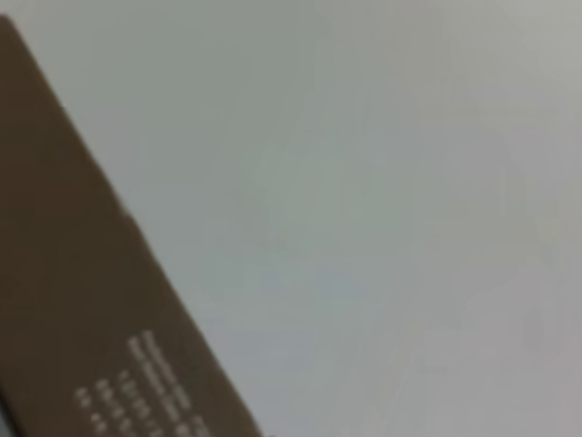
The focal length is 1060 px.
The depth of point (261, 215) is 260mm.
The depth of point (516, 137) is 293mm.
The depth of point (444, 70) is 301mm.
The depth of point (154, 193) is 255mm.
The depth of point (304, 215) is 263mm.
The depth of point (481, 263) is 267mm.
